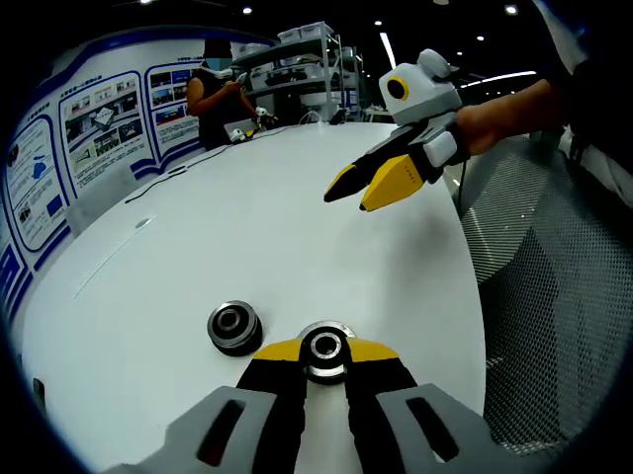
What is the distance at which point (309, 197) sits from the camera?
33.7 cm

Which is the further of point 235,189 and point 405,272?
point 235,189

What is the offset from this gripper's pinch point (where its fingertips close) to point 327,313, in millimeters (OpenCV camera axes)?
(1, -2, 48)

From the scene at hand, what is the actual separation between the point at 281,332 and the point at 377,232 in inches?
6.21

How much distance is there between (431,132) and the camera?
13.2cm

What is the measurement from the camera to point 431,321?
0.14 metres

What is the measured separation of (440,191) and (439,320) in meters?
0.27

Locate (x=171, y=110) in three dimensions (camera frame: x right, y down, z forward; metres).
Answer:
(-1.561, -1.386, 1.431)

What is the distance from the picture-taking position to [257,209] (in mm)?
321

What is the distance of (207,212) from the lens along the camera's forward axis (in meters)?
0.34

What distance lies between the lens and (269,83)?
6.244ft

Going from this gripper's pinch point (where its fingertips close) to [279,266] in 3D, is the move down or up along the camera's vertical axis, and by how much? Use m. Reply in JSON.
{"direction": "up", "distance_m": 0.035}

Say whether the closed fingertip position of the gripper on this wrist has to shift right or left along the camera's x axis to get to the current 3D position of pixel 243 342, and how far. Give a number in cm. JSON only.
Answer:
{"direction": "left", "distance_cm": 5.8}

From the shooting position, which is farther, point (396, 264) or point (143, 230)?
point (143, 230)

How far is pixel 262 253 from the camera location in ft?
0.76

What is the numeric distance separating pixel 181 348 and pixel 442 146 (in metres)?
0.26

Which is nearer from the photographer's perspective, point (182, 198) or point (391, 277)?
point (391, 277)

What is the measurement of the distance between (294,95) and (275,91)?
0.38m

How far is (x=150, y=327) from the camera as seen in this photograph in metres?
0.15

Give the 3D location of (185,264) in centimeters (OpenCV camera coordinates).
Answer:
(-17.3, 2.6, 22.6)

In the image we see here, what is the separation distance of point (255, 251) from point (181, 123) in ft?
7.83

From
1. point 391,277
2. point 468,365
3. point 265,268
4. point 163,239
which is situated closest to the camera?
point 468,365

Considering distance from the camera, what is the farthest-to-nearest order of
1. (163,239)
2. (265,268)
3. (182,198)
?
1. (182,198)
2. (163,239)
3. (265,268)

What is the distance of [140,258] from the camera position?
247mm

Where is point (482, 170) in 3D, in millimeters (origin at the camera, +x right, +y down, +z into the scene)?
(259, -118, 253)

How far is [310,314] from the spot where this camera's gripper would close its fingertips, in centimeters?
5.0

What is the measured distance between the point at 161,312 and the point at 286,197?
26.0 centimetres
